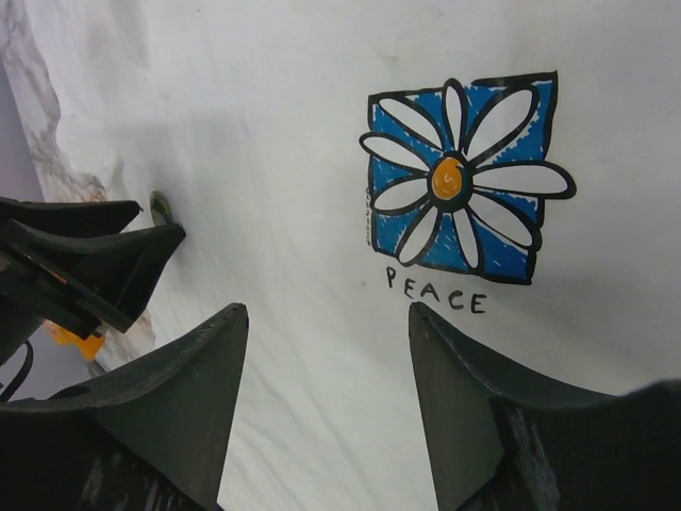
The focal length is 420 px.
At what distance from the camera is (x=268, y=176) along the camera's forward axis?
0.753 feet

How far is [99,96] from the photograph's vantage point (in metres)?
0.36

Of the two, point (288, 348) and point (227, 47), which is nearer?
point (227, 47)

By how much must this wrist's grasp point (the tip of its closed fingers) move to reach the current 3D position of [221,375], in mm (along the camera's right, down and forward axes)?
(-28, 13, -33)

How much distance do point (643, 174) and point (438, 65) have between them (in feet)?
0.24

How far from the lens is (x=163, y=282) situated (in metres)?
0.38

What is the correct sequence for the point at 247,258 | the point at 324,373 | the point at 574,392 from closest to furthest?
the point at 574,392 → the point at 324,373 → the point at 247,258

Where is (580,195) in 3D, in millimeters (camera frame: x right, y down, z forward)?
(72, -19, 125)

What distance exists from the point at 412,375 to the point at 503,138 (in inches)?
4.51

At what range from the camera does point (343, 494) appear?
27.1cm

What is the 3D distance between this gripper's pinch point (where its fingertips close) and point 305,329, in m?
0.10

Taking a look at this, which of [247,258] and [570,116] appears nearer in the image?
[570,116]

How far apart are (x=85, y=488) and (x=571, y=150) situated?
0.14 metres

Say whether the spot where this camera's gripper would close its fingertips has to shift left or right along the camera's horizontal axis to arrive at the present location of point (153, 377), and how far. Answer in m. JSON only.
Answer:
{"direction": "left", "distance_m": 0.032}

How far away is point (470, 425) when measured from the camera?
7.5 cm

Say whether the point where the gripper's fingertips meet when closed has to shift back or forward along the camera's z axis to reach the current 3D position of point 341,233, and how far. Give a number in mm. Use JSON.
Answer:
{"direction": "forward", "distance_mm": 54}

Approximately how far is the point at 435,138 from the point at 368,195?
41 millimetres

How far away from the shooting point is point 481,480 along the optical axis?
7.0 cm

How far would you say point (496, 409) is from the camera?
2.45 inches

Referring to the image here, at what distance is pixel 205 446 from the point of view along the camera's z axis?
4.06 inches

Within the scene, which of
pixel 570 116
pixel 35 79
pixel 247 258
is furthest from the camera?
pixel 35 79

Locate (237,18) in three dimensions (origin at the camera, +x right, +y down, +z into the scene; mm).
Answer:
(-53, -119, 206)

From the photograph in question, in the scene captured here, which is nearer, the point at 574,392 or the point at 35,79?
the point at 574,392

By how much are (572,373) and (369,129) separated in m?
0.12

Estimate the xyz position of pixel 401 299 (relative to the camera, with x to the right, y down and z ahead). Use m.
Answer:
(0.026, 0.019, 0.189)

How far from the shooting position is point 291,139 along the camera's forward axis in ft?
0.68

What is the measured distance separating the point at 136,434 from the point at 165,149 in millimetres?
275
